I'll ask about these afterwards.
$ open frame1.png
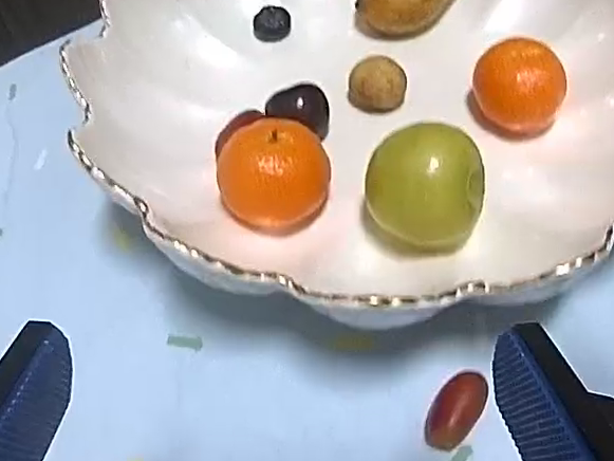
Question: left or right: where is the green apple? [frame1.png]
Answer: Right

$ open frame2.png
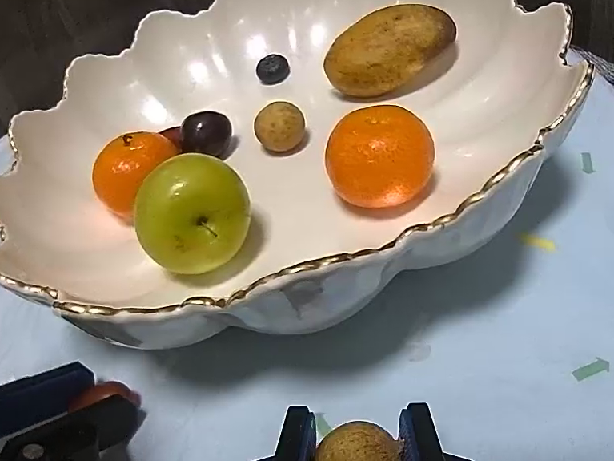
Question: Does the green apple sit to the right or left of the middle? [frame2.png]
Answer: Left

